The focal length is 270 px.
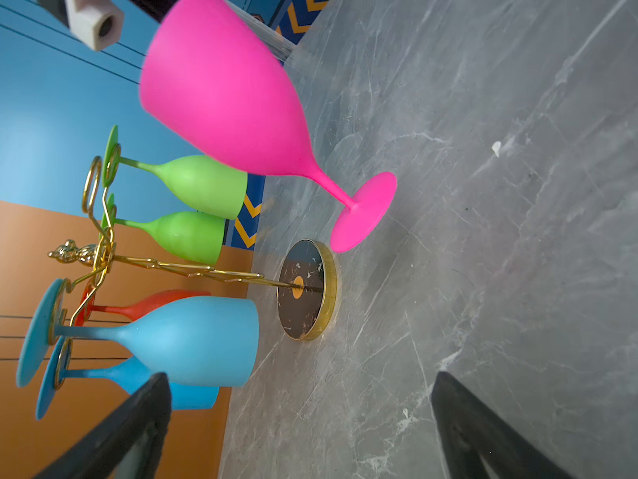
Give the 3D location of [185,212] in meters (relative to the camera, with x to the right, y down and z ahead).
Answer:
(-0.219, -0.041, 0.423)

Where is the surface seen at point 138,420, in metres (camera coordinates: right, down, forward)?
(-0.049, 0.046, 0.070)

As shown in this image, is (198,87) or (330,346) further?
(330,346)

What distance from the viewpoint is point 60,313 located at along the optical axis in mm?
210

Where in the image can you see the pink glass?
(227, 95)

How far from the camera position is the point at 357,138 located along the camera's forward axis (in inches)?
16.61

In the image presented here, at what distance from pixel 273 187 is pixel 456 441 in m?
0.647

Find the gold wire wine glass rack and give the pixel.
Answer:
(302, 290)

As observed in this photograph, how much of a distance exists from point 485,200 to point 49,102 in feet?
2.655

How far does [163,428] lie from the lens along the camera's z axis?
0.276ft

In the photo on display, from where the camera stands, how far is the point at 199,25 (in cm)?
13.9

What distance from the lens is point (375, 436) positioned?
0.976 ft

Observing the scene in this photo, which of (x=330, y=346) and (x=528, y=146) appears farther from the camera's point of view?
(x=330, y=346)

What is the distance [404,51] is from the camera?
37.1cm

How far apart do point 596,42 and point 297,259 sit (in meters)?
0.392

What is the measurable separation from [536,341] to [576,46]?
210 mm

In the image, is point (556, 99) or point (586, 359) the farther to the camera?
point (556, 99)

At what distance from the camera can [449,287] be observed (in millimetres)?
261

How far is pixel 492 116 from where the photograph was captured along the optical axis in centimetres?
25.7
